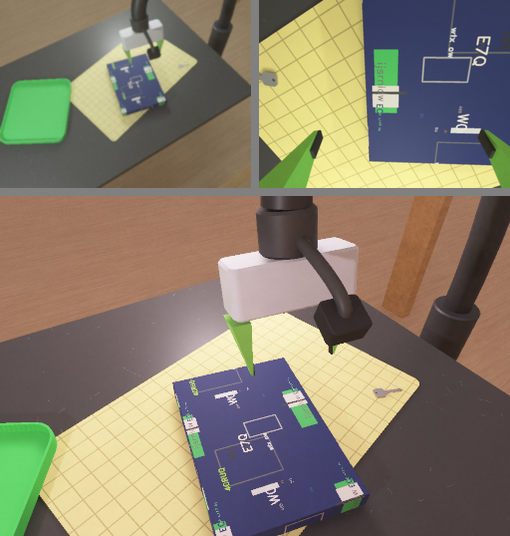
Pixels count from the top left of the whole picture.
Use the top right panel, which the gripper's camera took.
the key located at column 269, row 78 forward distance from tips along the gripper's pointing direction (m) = 0.108
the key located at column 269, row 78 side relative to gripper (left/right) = left
